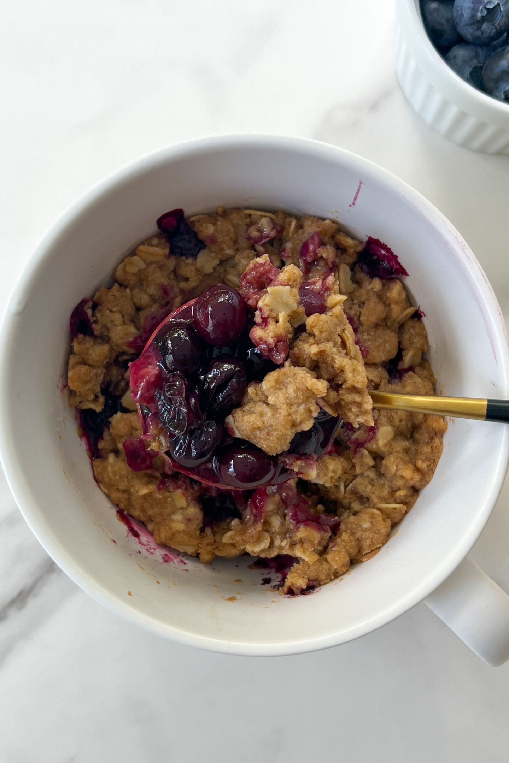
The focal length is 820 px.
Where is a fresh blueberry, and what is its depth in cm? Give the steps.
Position in the image: (468, 61)
Edge pixels: (458, 45), (481, 86)
Size in pixels = √((481 − 458)² + (86 − 45)²) = 47 px
Physical size ≈ 1.1 cm
Distance = focal length × physical size / size in pixels = 820 × 1.1 / 47 = 19.2 cm
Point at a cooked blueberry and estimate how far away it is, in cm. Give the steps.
Position in the image: (249, 467)
Edge pixels: (214, 460), (294, 476)
Size in pixels = √((294 − 214)² + (476 − 460)²) = 82 px
Physical size ≈ 1.7 cm
Distance = focal length × physical size / size in pixels = 820 × 1.7 / 82 = 17.0 cm
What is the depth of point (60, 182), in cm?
20.4
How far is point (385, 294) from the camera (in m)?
0.187
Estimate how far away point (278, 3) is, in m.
0.204
